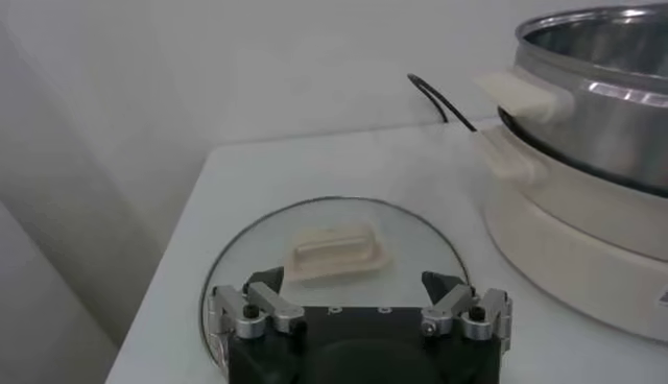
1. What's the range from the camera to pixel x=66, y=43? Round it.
52cm
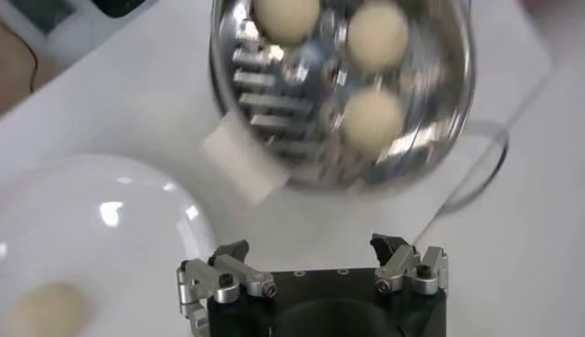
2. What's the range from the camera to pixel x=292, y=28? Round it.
33cm
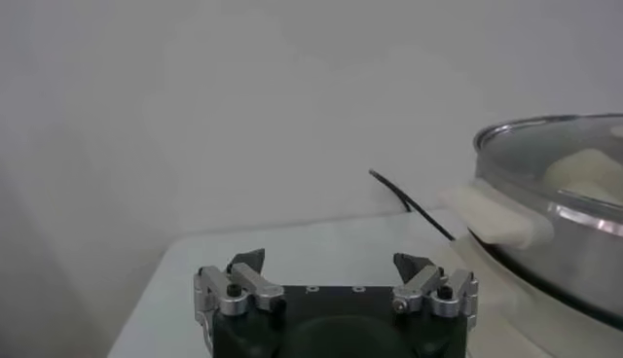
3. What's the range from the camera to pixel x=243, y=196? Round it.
57cm
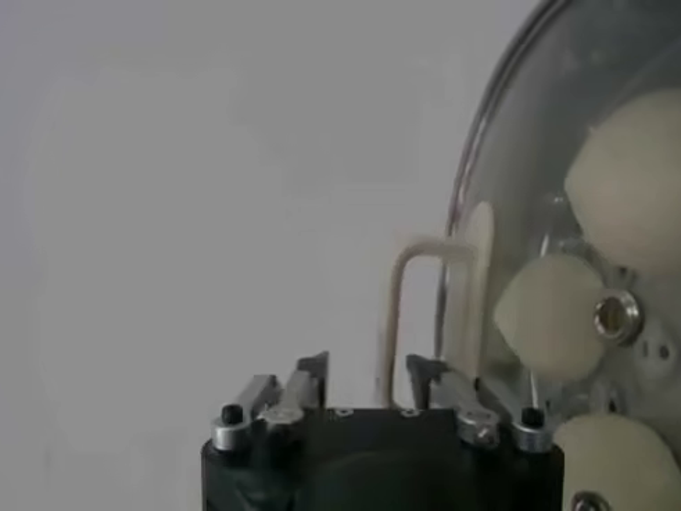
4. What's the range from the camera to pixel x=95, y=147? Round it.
53cm
